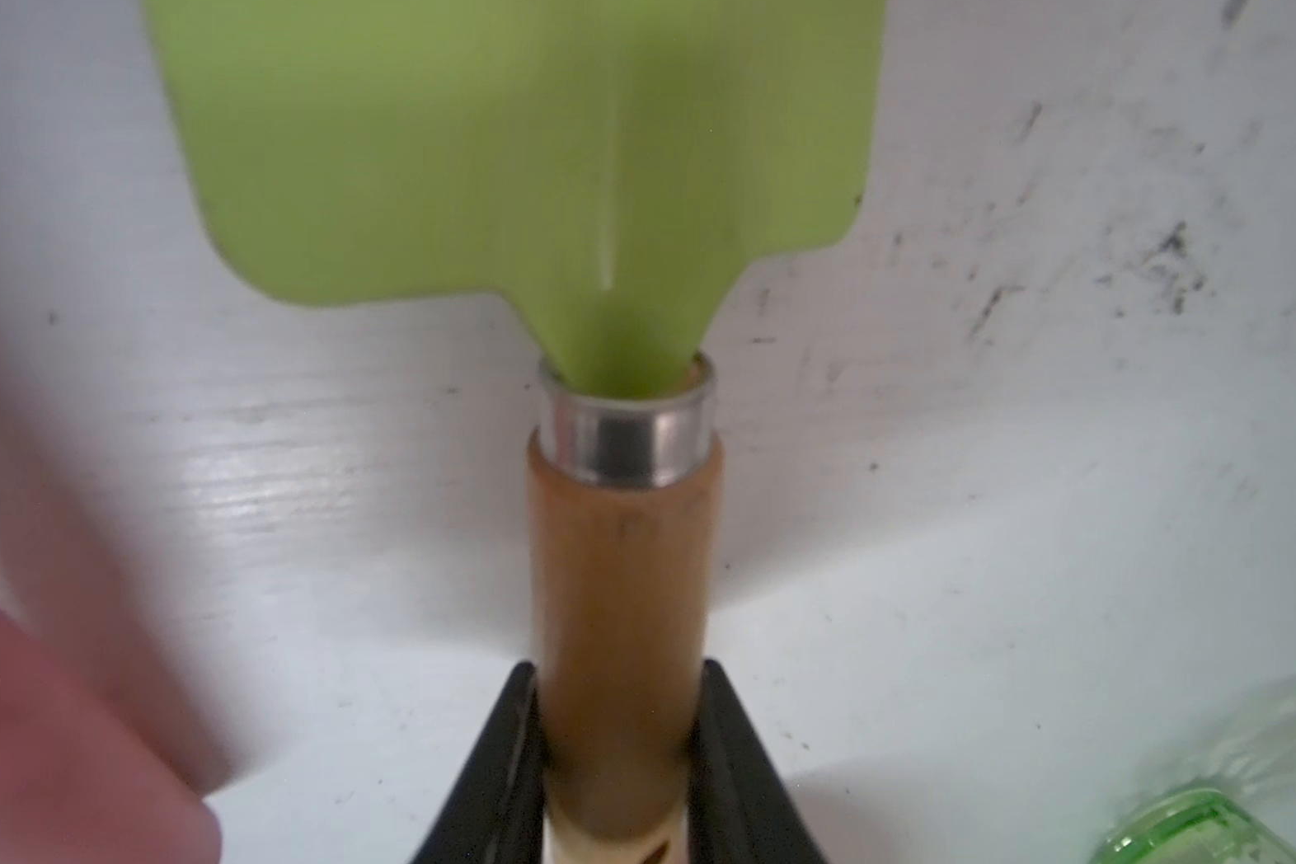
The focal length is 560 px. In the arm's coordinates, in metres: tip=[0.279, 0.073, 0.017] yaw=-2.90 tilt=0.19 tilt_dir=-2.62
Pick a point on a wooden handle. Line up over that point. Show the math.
Wooden handle: pixel (621, 791)
Going straight down, the gripper lands at: (612, 689)
Offset right in the picture ≈ -0.002 m
Offset up in the picture ≈ 0.008 m (measured parallel to the ground, though from here the point appears below the landing spot)
Picture right, in the arm's axes = (cos(yaw), sin(yaw)) = (cos(-2.90), sin(-2.90)) = (-0.971, -0.239)
Picture up, in the arm's axes = (-sin(yaw), cos(yaw)) = (0.239, -0.971)
Move = offset right * picture right + offset up * picture up = -0.002 * (-0.971, -0.239) + 0.008 * (0.239, -0.971) = (0.004, -0.007) m
Target = tip + move = (0.279, 0.073) + (0.004, -0.007) = (0.283, 0.066) m
Length of the move = sqrt(0.004^2 + (-0.007)^2) = 0.008 m
Lined up to begin with (within 0.02 m)? 0.008 < 0.02, so yes
